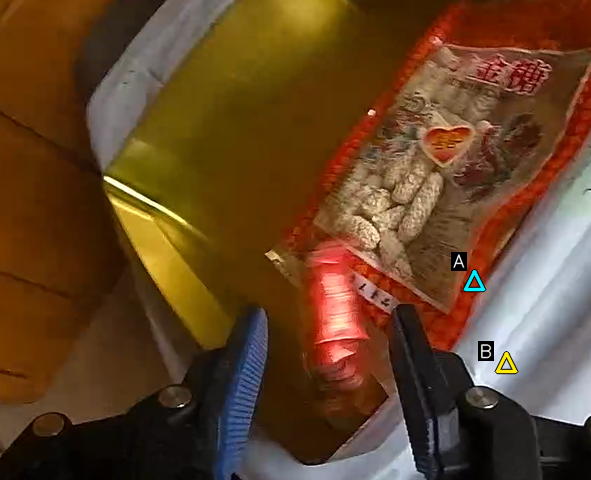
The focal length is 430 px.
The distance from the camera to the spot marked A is 0.143 meters.
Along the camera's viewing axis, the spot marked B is 0.172 meters out.
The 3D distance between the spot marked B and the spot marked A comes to 0.060 meters.
